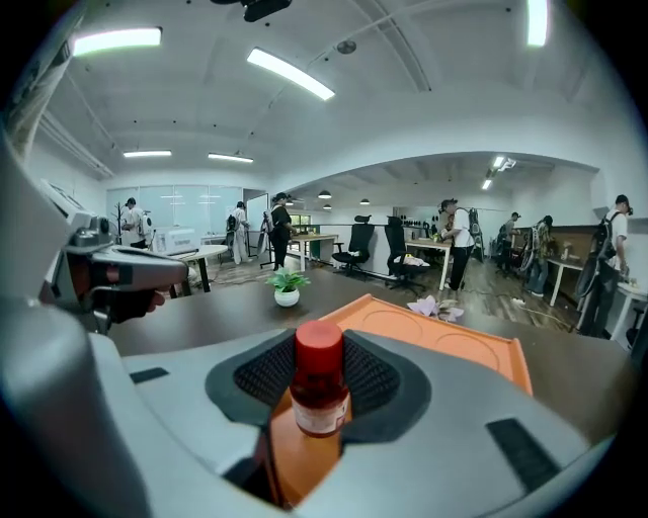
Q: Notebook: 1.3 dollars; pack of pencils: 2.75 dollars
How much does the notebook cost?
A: 1.3 dollars
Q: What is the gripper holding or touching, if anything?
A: The gripper is holding a small bottle with a red cap.
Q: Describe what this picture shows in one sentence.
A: A wide-angle view from a gripper shows a red-capped bottle between its jaws over a dark table with an orange tray and a small potted plant, while several people work in a large room behind.
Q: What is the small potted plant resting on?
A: The small potted plant is on the dark table.
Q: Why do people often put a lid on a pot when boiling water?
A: A lid traps heat so the water boils faster.
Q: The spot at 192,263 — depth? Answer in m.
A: approx. 3.3 m
